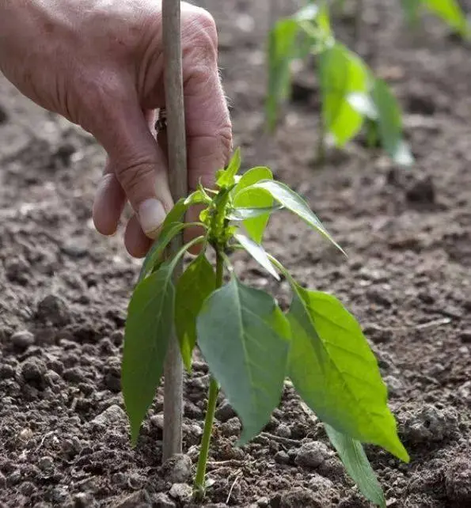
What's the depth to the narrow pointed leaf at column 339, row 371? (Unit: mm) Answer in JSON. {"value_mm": 613}
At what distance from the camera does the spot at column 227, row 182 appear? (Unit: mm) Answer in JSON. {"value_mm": 635}
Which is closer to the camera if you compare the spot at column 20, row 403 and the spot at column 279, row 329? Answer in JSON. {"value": "spot at column 279, row 329"}
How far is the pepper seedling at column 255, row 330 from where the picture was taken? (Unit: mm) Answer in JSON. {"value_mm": 585}
